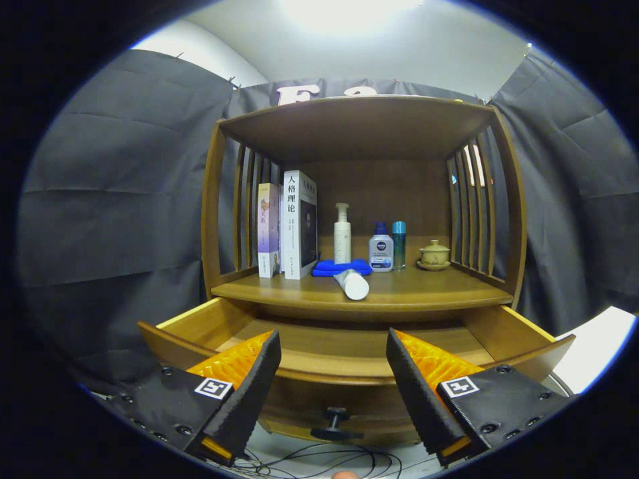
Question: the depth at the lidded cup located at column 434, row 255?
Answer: about 481 millimeters

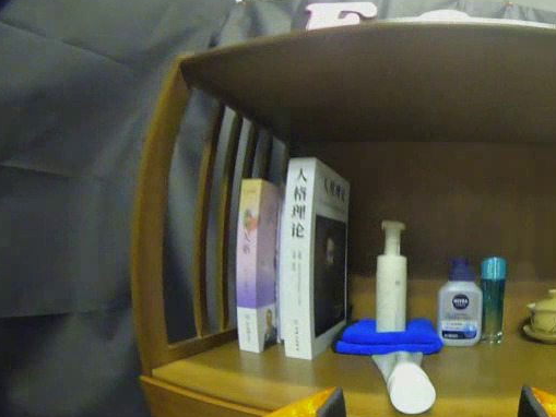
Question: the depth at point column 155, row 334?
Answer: about 353 millimeters

